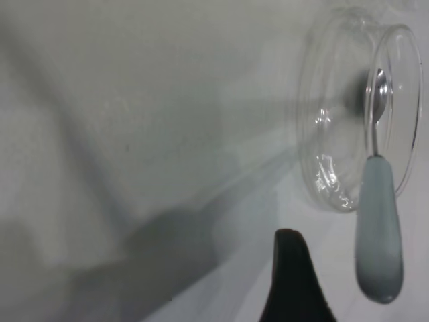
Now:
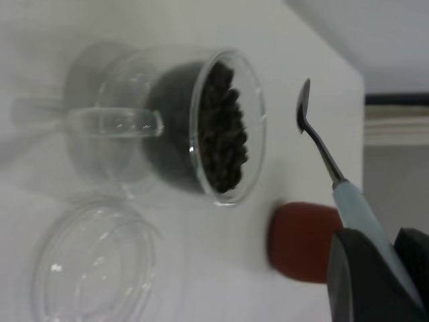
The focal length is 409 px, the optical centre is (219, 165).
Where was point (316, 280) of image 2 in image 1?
out of view
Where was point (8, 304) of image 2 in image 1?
[279, 128]
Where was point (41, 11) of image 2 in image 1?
out of view
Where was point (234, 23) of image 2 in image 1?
out of view
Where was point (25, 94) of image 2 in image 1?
out of view
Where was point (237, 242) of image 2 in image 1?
out of view
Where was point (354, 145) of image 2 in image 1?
out of view
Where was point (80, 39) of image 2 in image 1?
out of view
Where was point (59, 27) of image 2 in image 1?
out of view
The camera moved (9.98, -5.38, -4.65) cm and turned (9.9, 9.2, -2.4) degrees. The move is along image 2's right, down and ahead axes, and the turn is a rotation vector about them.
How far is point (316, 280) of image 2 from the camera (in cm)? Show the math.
Same point in image 1: out of view, so can't triangulate
Depth by eye ≈ 44.2 cm
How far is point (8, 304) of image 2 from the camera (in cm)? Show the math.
Same point in image 1: (279, 128)
Lens distortion: small
Corrected for the turn = (279, 128) rotated by (-9.9, -9.2, 2.4) degrees = (213, 200)
Parallax in x = 213 − 8 = 205 px
Pixels from centre = 213 − 219 = -6 px
Depth = (focal length × move right − pixels from centre × move ahead) / parallax = (409 × 9.98 − (-6) × (-4.65)) / 205 = (4081.82 − 27.9) / 205 = 4053.92 / 205 = 19.8 cm
